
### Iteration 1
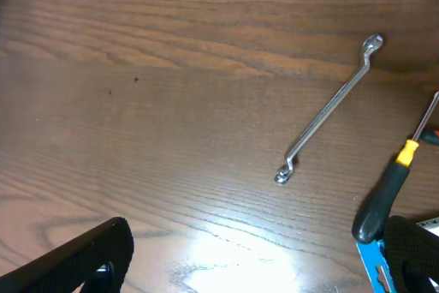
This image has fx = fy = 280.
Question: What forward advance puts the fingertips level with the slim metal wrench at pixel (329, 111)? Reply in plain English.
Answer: The gripper's remaining advance to be level with the slim metal wrench at pixel (329, 111) is 18.2 cm.

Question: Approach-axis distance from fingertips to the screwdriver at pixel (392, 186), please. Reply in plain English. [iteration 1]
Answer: Counting only the direction the gripper points, the screwdriver at pixel (392, 186) is ahead of the jaw tips by 12.8 cm.


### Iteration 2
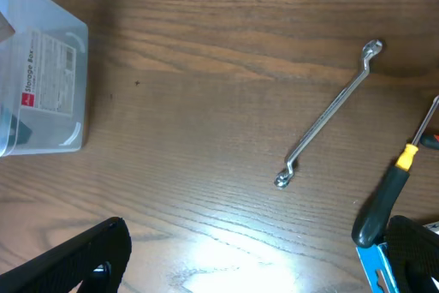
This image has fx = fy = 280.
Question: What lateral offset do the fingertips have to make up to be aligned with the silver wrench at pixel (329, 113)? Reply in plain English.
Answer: For the fingers to line up with the silver wrench at pixel (329, 113), the hand should shift 7.3 cm right.


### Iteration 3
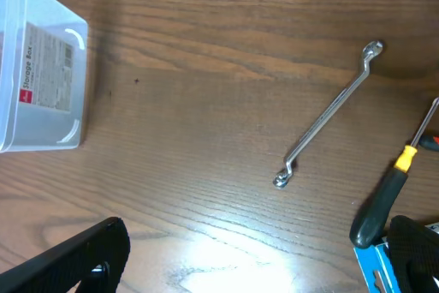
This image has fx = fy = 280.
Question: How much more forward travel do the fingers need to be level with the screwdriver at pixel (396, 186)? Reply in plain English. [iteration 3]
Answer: The forward distance from the fingertips along the gripper's axis to the screwdriver at pixel (396, 186) is 12.9 cm.

